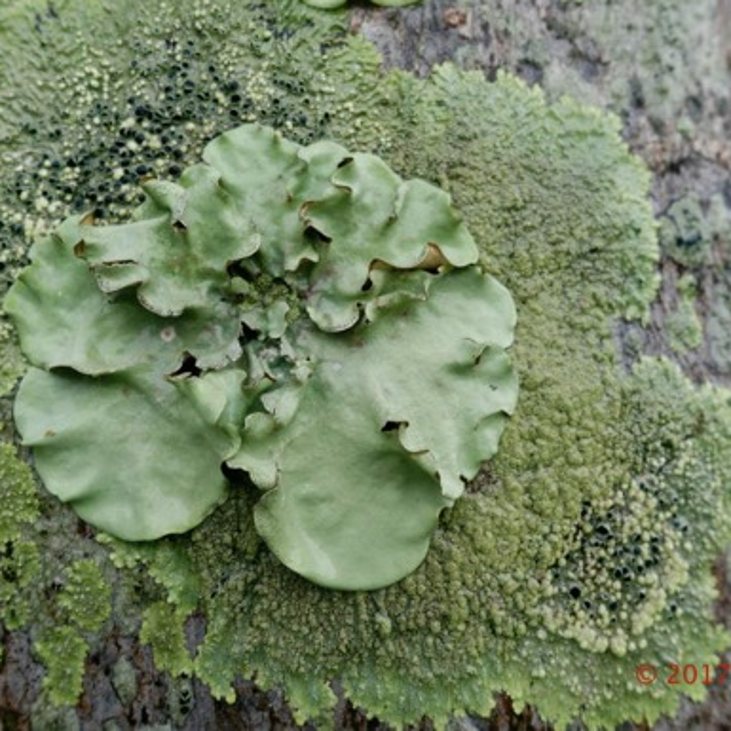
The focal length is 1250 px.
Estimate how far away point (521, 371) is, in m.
0.157
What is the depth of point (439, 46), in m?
0.163
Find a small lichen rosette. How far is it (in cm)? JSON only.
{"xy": [268, 357], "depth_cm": 15.1}
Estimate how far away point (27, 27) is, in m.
0.161
